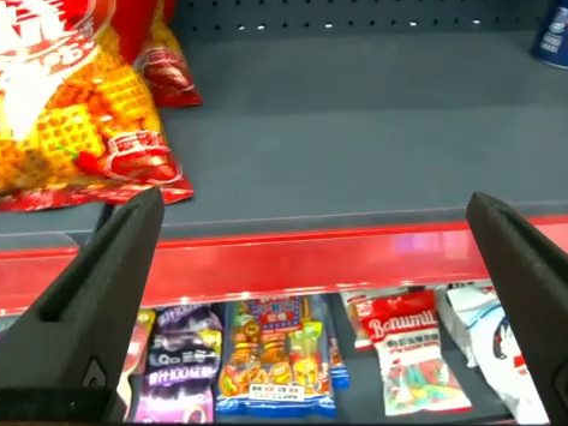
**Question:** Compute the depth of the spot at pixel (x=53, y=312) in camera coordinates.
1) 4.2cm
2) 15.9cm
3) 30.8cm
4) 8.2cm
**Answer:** 4)

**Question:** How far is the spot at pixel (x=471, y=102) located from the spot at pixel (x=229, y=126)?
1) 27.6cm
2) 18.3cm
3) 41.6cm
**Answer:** 2)

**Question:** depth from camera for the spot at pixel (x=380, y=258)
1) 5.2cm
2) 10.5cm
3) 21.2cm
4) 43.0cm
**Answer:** 3)

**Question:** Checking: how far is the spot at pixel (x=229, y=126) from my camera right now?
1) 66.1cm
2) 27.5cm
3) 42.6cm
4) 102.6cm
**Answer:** 2)

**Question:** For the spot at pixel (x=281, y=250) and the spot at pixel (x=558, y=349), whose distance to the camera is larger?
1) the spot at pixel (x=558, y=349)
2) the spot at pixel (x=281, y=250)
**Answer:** 2)

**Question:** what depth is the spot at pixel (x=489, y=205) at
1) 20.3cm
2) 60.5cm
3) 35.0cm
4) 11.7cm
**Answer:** 4)

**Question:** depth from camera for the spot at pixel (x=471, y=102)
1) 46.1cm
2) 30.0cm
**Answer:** 2)

